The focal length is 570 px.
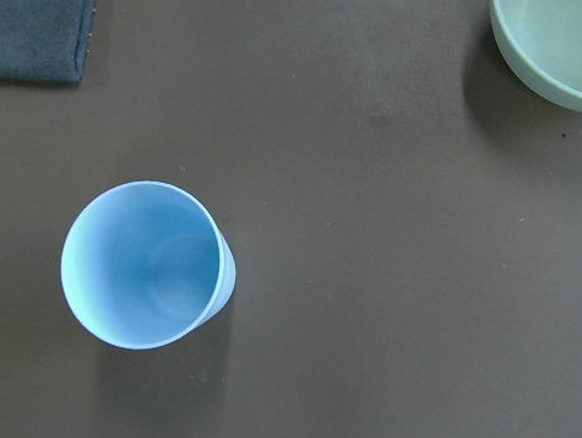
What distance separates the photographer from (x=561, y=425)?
0.310m

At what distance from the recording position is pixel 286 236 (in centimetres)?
34.3

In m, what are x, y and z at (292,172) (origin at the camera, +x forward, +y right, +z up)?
(0.349, 0.001, 0.029)

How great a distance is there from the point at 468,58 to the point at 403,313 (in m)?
0.164

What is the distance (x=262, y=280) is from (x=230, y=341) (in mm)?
40

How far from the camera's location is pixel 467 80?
1.144 feet

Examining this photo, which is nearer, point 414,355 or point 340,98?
point 414,355

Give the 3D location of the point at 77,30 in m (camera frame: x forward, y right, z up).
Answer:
(0.367, -0.137, 0.121)

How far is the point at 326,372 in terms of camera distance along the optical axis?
0.327 metres

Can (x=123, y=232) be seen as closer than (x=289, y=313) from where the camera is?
Yes

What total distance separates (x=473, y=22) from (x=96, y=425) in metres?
0.336

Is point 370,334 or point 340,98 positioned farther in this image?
point 340,98

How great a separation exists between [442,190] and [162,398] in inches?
8.11

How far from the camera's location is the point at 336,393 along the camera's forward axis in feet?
1.065

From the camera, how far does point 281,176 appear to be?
35.0 cm

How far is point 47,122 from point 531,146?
305 mm

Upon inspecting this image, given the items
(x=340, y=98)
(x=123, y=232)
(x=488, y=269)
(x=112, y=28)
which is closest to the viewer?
(x=123, y=232)

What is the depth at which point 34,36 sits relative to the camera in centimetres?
36.9

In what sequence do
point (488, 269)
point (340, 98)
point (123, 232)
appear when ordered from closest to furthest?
1. point (123, 232)
2. point (488, 269)
3. point (340, 98)

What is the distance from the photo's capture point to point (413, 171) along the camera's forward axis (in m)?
0.342

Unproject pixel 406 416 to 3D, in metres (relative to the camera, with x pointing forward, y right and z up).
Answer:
(0.319, 0.065, -0.111)

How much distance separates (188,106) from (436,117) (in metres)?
0.157

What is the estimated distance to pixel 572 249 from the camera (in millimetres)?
325
